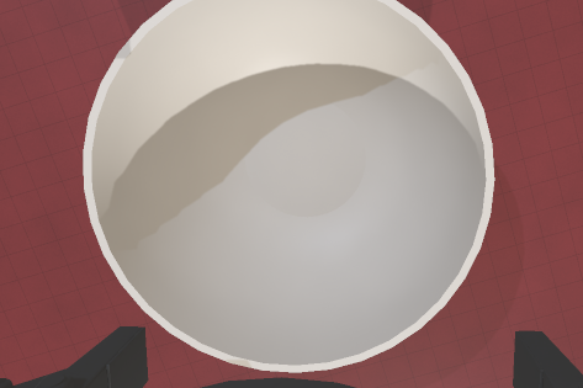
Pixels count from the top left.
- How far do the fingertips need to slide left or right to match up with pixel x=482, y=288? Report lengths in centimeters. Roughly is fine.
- From here, 7 cm to the right.
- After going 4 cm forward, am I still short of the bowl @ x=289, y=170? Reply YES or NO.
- YES
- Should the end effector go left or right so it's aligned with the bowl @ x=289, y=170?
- Pretty sure it's left.
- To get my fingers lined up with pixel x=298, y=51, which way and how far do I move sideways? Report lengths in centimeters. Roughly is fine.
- About 2 cm to the left.
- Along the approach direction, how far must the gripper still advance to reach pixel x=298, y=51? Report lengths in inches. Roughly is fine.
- 4 in or so.
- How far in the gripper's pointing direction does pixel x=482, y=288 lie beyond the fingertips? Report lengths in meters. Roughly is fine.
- Approx. 0.11 m.
